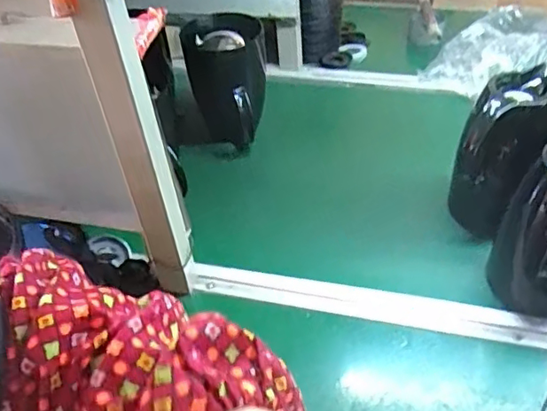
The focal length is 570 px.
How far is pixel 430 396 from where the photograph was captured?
0.608 meters

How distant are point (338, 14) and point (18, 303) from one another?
3.370 ft

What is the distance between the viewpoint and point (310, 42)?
1164 mm

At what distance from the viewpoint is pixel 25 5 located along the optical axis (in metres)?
0.620

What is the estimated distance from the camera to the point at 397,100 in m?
1.061

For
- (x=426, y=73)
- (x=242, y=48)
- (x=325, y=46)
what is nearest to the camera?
(x=242, y=48)

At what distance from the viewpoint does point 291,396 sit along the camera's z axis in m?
0.288

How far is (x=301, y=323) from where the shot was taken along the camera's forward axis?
0.685 metres

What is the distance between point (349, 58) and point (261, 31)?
317mm

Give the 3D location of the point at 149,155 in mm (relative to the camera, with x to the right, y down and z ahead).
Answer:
(-143, -58, 664)

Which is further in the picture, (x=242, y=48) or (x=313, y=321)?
(x=242, y=48)

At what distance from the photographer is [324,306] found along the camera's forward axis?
70.7cm

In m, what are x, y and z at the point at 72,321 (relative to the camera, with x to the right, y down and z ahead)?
(-0.099, 0.058, 0.285)

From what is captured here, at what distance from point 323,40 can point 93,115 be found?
670 millimetres

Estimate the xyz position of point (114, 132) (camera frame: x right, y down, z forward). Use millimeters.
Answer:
(-178, -82, 648)

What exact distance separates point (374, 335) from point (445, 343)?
83 millimetres

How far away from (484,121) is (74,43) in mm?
461

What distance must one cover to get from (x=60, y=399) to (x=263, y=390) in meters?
0.096

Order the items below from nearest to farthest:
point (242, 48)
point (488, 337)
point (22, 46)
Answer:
point (22, 46)
point (488, 337)
point (242, 48)

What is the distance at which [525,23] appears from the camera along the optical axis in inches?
45.25

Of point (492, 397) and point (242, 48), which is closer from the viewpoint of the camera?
point (492, 397)

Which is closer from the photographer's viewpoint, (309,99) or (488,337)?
(488,337)

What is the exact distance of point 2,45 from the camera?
585 mm
